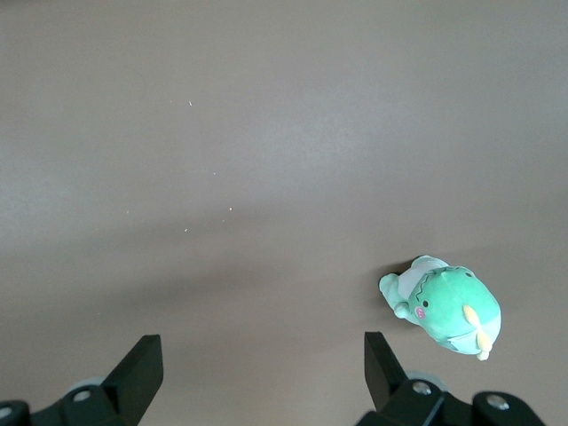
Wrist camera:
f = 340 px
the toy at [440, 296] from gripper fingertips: 335 mm
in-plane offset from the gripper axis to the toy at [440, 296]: 206 mm to the right, 73 mm down
